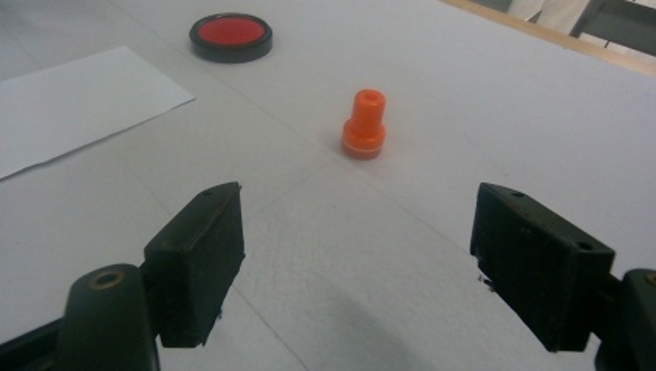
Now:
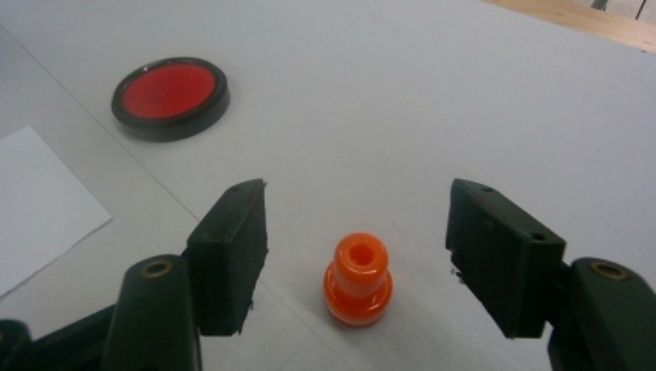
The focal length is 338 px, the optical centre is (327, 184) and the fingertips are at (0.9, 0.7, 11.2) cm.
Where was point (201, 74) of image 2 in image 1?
[255, 27]
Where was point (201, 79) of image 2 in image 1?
[257, 28]
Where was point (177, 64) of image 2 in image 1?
[240, 18]
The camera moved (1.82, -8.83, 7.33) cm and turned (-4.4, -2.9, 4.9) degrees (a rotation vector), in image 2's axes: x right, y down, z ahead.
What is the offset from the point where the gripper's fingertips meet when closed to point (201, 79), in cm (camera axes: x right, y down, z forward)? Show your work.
Match in image 1: (257, 28)
Lens distortion: small
Without the rotation = (257, 28) rotated by (4.4, 2.9, -4.9) degrees = (258, 3)
Disparity in y = 3 - 79 = -76 px
Pixels from centre = 3 - 184 = -181 px
Depth = (focal length · move down - pixels from centre · move ahead) / disparity = (338 · (-8.83) - (-181) · 7.33) / (-76) = (-2984.54 - (-1326.73)) / (-76) = -1657.81 / (-76) = 21.8 cm
Right of the camera = (x - centre x) · depth / focal length = (201 - 327) · 21.8 / 338 = -8.1 cm
Down from the camera = (y - centre y) · depth / focal length = (79 - 184) · 21.8 / 338 = -6.8 cm
Offset = (right, down, depth) - fingertips = (-8.1, -6.8, 21.8) - (0.9, 0.7, 11.2) = (-9.0, -7.5, 10.6) cm
Between the fingers? no
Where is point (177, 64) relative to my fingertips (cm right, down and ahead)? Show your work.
Match in image 1: (240, 18)
Lens distortion: small
Without the rotation = (240, 18) rotated by (4.4, 2.9, -4.9) degrees = (240, -5)
Disparity in y = -5 - 64 = -69 px
Pixels from centre = -5 - 184 = -189 px
Depth = (focal length · move down - pixels from centre · move ahead) / disparity = (338 · (-8.83) - (-189) · 7.33) / (-69) = (-2984.54 - (-1385.37)) / (-69) = -1599.17 / (-69) = 23.2 cm
Right of the camera ≈ -10.4 cm
Down from the camera ≈ -8.4 cm
Offset = (right, down, depth) - fingertips = (-10.4, -8.4, 23.2) - (0.9, 0.7, 11.2) = (-11.3, -9.1, 12.0) cm
Between the fingers? no
